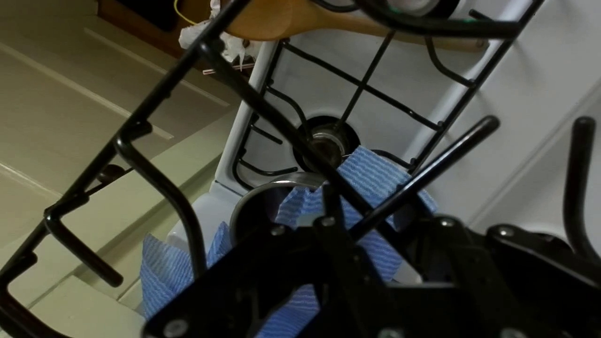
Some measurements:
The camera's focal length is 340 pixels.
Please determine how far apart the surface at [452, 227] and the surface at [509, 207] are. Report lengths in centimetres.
About 40.5 centimetres
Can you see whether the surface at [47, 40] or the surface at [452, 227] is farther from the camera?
The surface at [47, 40]
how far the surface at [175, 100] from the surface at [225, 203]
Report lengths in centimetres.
About 79.4 centimetres
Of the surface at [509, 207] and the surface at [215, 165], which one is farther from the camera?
The surface at [215, 165]
